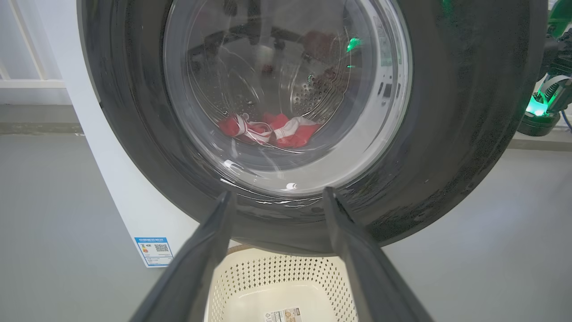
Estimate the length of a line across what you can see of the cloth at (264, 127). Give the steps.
Real size ~ 17.4 cm
Opposite edges: (220, 120), (311, 135)
Size in the image = sqrt((311 - 220)**2 + (135 - 120)**2) = 92 px
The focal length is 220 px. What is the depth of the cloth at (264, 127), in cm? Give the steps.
Depth = focal length * real size / size in the image = 220 * 17.4 / 92 = 41.6 cm
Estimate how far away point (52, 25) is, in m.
0.24
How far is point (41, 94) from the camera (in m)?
0.97
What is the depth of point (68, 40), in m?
0.25
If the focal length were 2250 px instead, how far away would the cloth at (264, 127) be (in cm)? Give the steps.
Depth = focal length * real size / size in the image = 2250 * 17.4 / 92 = 425.5 cm
